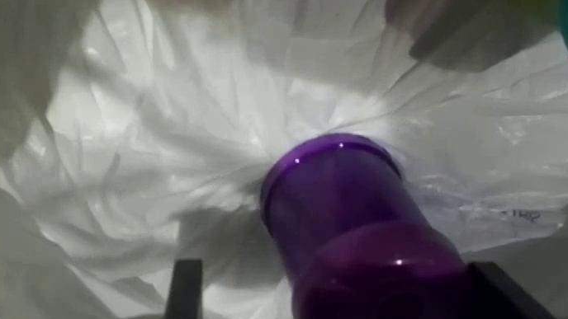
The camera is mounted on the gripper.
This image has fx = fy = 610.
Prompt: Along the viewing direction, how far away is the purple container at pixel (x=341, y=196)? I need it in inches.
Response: about 6.7in

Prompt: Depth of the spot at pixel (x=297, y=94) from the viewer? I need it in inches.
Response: about 7.4in

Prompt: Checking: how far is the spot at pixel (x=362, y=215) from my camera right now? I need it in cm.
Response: about 16.2cm

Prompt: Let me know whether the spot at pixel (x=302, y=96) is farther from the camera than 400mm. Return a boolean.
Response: false

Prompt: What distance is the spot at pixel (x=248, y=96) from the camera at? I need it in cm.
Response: about 18.5cm

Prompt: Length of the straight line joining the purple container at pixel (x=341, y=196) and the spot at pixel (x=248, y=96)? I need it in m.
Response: about 0.043m

